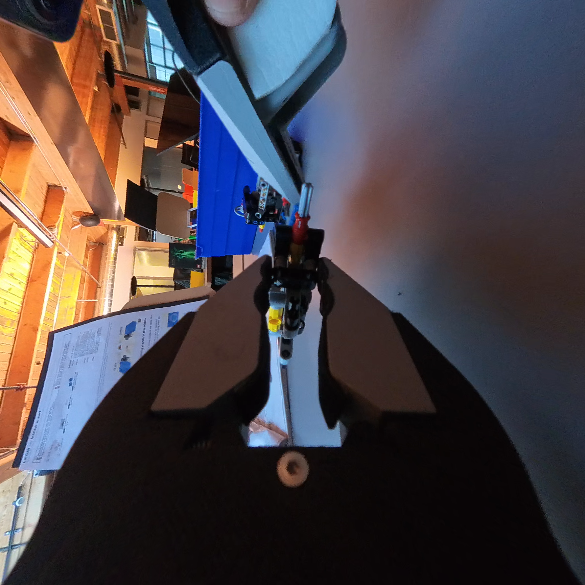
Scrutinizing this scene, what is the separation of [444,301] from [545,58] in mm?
87

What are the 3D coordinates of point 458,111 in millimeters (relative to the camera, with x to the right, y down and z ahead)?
(71, -77, 110)

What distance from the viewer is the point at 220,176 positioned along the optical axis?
0.381m

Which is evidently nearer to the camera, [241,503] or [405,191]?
[241,503]

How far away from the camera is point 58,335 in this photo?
0.651 metres

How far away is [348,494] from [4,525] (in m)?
7.542

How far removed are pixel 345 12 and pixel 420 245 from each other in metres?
0.208

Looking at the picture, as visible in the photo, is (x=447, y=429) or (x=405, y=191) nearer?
(x=447, y=429)

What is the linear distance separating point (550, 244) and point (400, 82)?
12.0 centimetres

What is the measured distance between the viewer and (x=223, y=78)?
9.9cm

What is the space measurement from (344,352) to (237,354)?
32 millimetres

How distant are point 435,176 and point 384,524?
13.1 cm

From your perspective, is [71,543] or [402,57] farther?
[402,57]

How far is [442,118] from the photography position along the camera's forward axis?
0.117 metres

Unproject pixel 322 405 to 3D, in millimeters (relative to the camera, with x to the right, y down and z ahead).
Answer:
(9, 34, 81)

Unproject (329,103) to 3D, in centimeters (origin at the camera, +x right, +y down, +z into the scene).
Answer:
(3.2, -16.3, 22.2)

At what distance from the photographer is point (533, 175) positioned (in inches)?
3.35

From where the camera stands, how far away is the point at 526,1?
0.086 metres

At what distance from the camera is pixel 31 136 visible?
418.2 centimetres

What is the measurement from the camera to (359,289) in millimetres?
106

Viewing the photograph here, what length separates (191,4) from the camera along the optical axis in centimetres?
8.9
